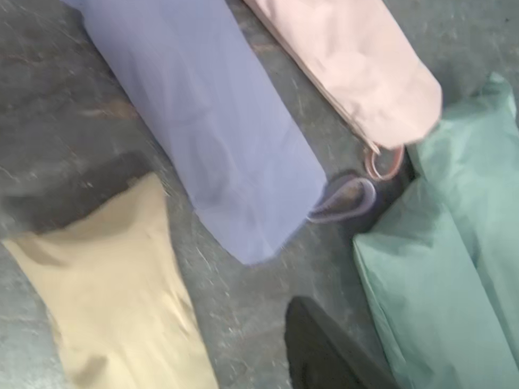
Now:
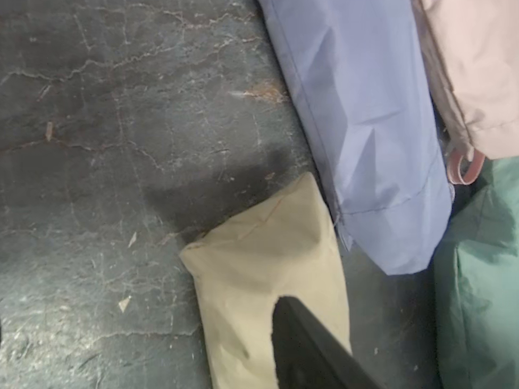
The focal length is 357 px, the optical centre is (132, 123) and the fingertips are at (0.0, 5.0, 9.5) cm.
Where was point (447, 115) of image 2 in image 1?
[338, 111]
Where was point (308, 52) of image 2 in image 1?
[125, 71]
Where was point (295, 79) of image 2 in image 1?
[128, 94]
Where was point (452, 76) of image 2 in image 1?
[316, 73]
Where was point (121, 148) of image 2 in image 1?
out of view
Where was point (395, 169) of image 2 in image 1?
[218, 161]
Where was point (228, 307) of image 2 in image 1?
[39, 286]
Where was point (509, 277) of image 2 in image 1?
[423, 270]
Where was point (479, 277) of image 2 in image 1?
[386, 271]
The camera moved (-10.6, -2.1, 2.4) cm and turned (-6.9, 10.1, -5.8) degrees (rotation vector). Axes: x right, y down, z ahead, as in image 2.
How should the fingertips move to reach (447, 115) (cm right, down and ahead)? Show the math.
Same point in image 1: (338, 111)
Lens distortion: small
Without the rotation = (338, 111) rotated by (6.9, -10.1, 5.8) degrees = (265, 87)
Shift in x = 265 - 447 = -182 px
Pixels from centre = 265 - 132 = 133 px
Depth = (focal length · move right - pixels from centre · move ahead) / shift = (357 · (-10.6) - 133 · 2.4) / (-182) = (-3784.2 - 319.2) / (-182) = -4103.4 / (-182) = 22.5 cm
Right of the camera = (x - centre x) · depth / focal length = (447 - 132) · 22.5 / 357 = 19.9 cm
Down from the camera = (y - centre y) · depth / focal length = (115 - 123) · 22.5 / 357 = -0.5 cm
From the fingertips = (right, down, depth) - fingertips = (19.9, -0.5, 22.5) - (0.0, 5.0, 9.5) = (19.9, -5.5, 13.0) cm
If I closed now, would that point be between the fingertips? no
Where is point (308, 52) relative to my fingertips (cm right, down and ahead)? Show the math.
Same point in image 1: (125, 71)
Lens distortion: small
Without the rotation = (125, 71) rotated by (6.9, -10.1, 5.8) degrees = (68, 21)
Shift in x = 68 - 308 = -240 px
Pixels from centre = 68 - 132 = -64 px
Depth = (focal length · move right - pixels from centre · move ahead) / shift = (357 · (-10.6) - (-64) · 2.4) / (-240) = (-3784.2 - (-153.6)) / (-240) = -3630.6 / (-240) = 15.1 cm
Right of the camera ≈ 7.4 cm
Down from the camera ≈ -2.8 cm
From the fingertips = (right, down, depth) - fingertips = (7.4, -2.8, 15.1) - (0.0, 5.0, 9.5) = (7.4, -7.8, 5.6) cm
If I closed now, would that point be between the fingertips? no
